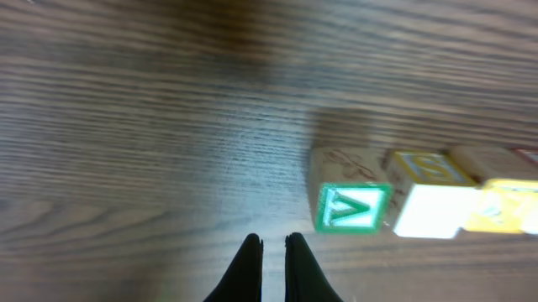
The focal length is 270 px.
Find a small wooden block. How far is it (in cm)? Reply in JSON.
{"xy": [505, 174], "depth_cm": 11.7}
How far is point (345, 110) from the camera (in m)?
0.128
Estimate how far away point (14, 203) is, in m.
0.156
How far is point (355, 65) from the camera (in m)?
0.117
